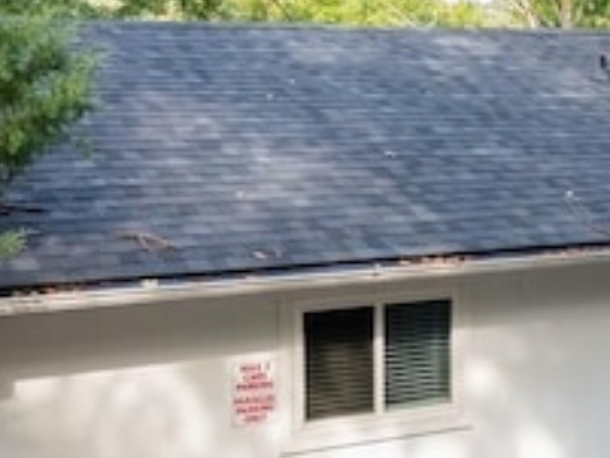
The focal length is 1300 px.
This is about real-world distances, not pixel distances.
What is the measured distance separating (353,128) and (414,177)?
92 cm

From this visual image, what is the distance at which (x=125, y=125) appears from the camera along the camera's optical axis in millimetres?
9157

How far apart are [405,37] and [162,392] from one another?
535cm

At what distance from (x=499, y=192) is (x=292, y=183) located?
1449 millimetres

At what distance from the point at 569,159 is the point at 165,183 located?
3.21m

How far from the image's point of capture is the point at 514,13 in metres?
30.7

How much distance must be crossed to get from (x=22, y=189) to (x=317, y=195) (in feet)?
5.89

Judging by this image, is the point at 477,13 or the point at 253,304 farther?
the point at 477,13

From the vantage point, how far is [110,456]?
25.2ft

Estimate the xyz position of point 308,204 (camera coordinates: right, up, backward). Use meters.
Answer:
(0.03, 0.15, -8.37)

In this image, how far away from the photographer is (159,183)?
8.39m

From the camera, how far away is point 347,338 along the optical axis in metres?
8.27

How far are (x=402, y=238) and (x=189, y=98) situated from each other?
2.52 meters

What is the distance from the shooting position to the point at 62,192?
8.06 metres

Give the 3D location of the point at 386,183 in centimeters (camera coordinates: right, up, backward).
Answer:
(56, 31, -886)

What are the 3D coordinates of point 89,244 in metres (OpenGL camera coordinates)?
(-1.17, -0.08, -7.50)

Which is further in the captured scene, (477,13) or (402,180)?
(477,13)

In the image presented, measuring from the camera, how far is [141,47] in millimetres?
10786

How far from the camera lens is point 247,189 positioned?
8492 mm

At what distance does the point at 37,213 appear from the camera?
776 centimetres
